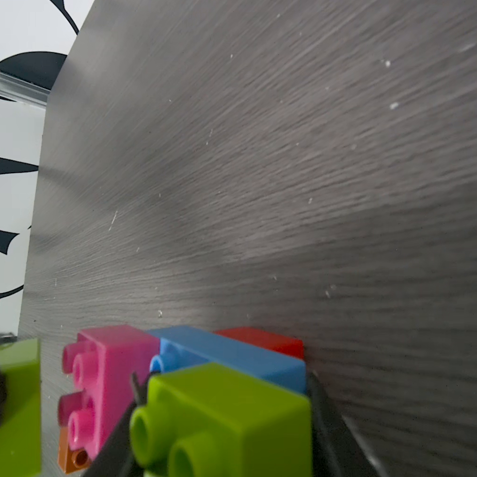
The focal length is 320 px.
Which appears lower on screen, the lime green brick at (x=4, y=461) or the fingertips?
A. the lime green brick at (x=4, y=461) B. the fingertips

A

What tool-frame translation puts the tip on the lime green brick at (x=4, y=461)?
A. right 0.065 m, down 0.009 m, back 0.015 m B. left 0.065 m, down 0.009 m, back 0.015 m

B

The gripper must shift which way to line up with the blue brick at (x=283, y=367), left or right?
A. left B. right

B

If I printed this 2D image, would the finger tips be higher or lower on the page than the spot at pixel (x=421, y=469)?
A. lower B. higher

B

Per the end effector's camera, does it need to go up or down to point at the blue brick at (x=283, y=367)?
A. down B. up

B

